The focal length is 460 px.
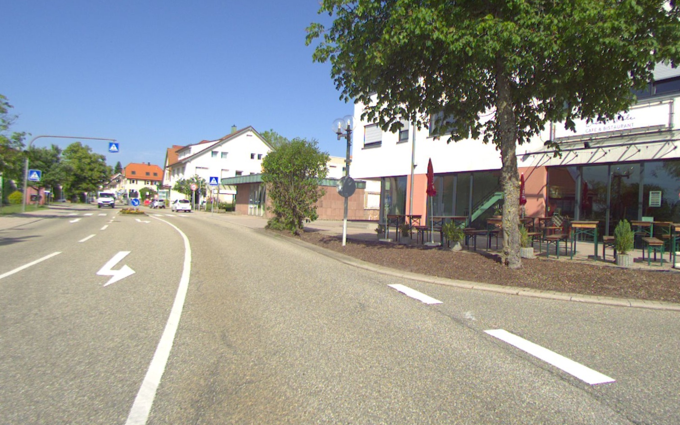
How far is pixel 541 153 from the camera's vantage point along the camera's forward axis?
1572 cm

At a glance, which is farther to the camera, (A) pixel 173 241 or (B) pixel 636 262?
(A) pixel 173 241

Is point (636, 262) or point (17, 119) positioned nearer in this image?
point (636, 262)

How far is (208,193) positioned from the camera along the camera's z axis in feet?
223

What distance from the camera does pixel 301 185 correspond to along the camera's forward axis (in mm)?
17751

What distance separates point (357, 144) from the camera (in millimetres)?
26286

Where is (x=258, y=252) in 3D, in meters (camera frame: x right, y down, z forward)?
(-2.18, 1.03, 12.32)

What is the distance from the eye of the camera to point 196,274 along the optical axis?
28.2 ft

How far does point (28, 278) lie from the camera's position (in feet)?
25.6

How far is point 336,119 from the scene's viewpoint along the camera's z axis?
44.2 ft

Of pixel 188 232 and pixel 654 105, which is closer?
pixel 654 105

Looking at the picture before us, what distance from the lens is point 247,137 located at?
7098cm

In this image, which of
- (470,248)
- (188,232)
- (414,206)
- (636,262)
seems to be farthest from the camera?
(414,206)

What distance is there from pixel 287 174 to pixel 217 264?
8359mm

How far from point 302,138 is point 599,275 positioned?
1202 cm

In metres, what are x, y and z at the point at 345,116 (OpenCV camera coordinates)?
(0.17, -2.67, 13.20)

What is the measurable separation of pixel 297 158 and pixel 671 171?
585 inches

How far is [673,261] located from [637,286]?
229 cm

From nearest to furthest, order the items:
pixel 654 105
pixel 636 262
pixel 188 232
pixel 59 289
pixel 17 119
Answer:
pixel 59 289 < pixel 636 262 < pixel 654 105 < pixel 188 232 < pixel 17 119

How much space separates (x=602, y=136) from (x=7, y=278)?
15229mm

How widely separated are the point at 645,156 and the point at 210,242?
43.6 feet

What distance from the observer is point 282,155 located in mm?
17584

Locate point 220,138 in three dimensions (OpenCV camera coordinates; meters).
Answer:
(-18.17, -10.81, 70.05)
